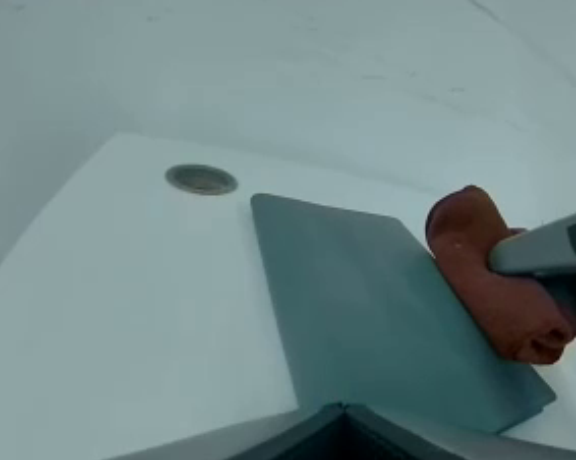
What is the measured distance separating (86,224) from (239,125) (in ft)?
0.87

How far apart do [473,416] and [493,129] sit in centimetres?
53.1

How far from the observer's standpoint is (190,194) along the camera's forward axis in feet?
0.89

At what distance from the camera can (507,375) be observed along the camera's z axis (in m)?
0.15

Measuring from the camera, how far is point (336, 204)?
1.116ft

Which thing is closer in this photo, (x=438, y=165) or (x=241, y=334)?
(x=241, y=334)

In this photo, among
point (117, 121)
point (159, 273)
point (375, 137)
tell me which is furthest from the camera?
point (375, 137)

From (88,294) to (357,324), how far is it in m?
0.14

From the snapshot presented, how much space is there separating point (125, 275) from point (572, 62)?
78.8cm

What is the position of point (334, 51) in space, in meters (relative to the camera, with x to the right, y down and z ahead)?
(0.056, -0.241, 0.388)

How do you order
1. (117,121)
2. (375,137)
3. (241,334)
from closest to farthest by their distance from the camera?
(241,334), (117,121), (375,137)

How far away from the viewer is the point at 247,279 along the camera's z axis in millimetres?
195

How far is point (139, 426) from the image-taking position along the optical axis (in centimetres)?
10.2

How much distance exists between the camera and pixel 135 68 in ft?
1.18

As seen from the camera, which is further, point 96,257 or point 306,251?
point 306,251

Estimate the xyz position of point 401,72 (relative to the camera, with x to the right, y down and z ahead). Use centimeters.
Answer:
(15.9, -23.6, 41.1)

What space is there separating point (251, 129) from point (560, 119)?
622 millimetres

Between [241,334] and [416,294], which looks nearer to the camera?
[241,334]

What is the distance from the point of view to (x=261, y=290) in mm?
189

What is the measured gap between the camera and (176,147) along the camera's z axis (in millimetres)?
368

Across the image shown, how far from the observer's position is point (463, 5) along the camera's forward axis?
0.37m

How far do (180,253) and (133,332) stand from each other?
7.0 centimetres

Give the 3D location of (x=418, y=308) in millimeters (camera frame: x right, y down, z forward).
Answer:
(85, 51, 185)
